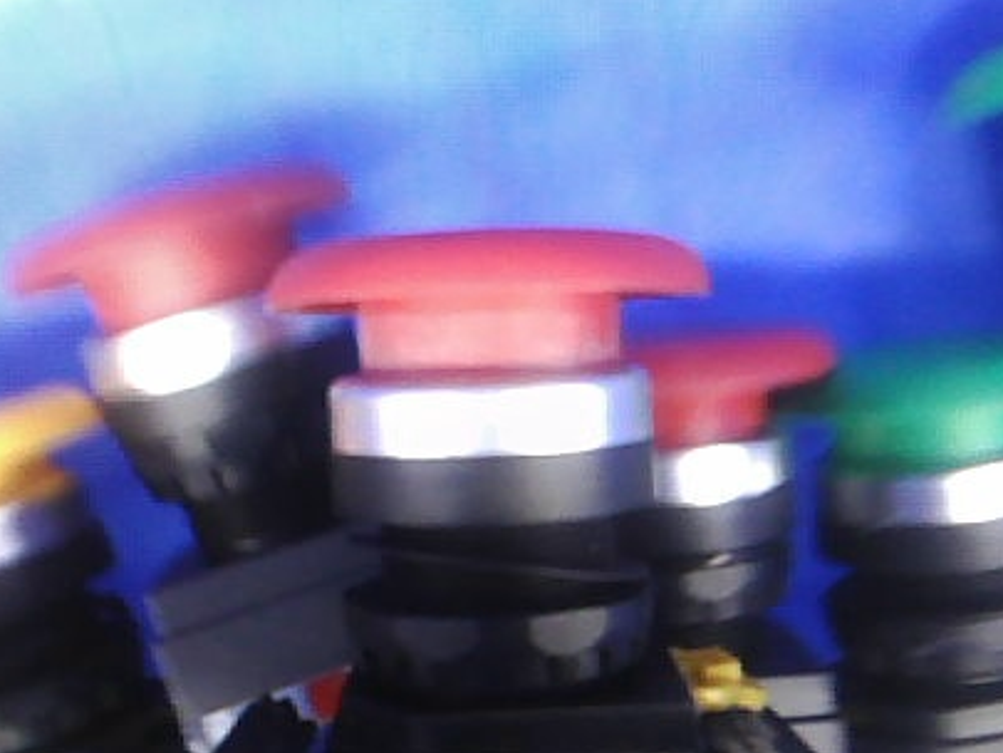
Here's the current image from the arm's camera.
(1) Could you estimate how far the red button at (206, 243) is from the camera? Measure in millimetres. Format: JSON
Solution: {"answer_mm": 128}
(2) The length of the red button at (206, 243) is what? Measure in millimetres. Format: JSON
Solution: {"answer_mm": 33}
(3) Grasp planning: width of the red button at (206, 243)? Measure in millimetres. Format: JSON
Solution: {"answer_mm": 12}
